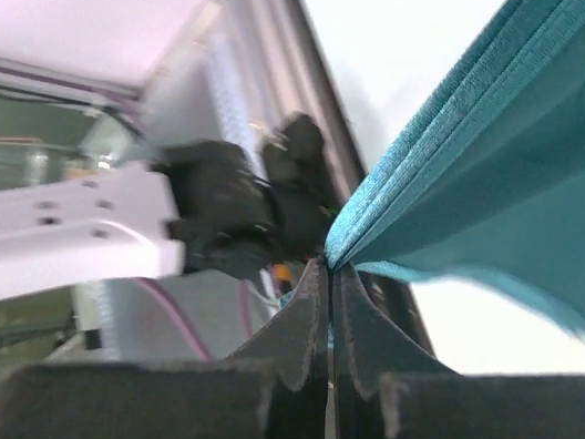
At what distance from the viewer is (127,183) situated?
30.1cm

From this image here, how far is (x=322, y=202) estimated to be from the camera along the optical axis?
1.310 ft

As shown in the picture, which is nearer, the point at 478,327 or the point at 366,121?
the point at 478,327

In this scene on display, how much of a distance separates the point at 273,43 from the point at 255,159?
11.4 centimetres

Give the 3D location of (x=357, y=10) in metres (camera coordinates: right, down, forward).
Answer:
(0.055, -0.176, 0.397)

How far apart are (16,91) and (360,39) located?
1.412ft

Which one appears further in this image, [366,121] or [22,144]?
[22,144]

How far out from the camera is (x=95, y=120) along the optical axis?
2.226 ft

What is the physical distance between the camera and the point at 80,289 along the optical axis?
2.609ft

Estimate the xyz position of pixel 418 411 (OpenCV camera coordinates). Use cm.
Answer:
(0.8, 1.2, 3.0)

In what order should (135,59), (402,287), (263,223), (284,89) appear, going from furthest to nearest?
(135,59) > (284,89) > (402,287) > (263,223)

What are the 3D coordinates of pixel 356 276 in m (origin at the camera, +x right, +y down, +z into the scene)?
(0.017, 0.015, 0.125)

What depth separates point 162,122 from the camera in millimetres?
622

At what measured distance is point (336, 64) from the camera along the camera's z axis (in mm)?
414

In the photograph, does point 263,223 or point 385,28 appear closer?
point 263,223

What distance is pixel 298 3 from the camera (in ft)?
1.477

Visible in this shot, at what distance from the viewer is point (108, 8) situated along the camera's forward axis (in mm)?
543

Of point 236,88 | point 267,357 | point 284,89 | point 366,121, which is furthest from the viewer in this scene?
point 236,88

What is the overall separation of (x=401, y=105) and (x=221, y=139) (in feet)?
0.763

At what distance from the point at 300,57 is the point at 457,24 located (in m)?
0.157

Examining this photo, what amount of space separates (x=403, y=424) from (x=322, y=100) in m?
0.409

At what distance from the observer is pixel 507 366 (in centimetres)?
29.9

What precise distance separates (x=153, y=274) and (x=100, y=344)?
0.487 metres
